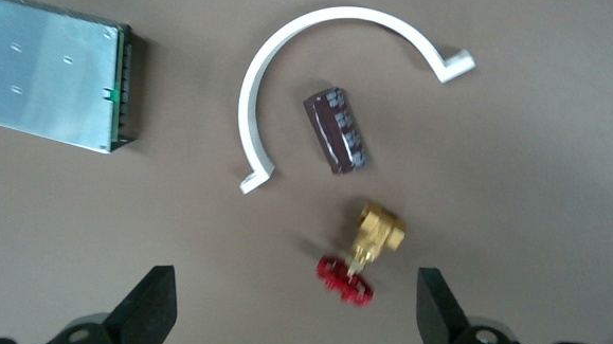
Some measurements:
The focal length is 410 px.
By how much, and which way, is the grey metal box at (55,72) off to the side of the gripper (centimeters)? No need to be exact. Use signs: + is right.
-19
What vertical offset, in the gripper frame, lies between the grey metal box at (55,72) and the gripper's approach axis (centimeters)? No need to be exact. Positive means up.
10
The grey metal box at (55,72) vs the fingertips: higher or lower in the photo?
higher
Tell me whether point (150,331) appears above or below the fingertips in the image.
below
